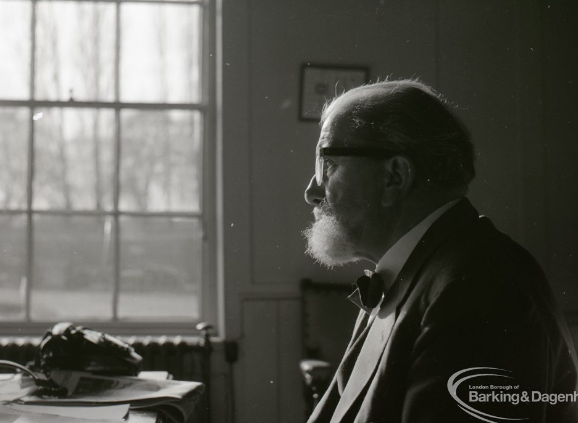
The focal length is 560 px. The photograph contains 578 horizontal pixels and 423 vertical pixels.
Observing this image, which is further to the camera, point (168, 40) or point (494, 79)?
point (168, 40)

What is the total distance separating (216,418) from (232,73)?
4.42 feet

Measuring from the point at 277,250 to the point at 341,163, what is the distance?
1126 mm

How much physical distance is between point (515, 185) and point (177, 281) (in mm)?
1371

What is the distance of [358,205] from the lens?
1.06m

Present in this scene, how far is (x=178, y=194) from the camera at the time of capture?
2.38 metres

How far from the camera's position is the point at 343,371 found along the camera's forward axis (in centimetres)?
102

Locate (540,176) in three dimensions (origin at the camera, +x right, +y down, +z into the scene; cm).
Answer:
(85, -12, 190)

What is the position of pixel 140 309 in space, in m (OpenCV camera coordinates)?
(-0.62, 0.41, 2.35)

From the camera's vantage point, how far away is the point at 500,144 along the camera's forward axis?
1.91m

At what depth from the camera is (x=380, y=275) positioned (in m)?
1.04

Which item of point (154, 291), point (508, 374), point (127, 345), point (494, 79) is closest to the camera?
point (508, 374)

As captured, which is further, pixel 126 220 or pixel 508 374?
pixel 126 220

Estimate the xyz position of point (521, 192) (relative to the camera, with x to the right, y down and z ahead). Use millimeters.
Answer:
(795, -64, 1915)

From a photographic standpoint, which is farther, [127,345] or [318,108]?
[318,108]

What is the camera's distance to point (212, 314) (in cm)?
231

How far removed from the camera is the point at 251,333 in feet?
7.21

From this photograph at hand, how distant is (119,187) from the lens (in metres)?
2.36

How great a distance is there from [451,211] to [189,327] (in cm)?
162

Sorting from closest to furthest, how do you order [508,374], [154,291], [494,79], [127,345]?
[508,374]
[127,345]
[494,79]
[154,291]

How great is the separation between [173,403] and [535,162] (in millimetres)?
1429

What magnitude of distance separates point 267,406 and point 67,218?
44.0 inches

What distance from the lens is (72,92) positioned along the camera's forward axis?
7.81 feet
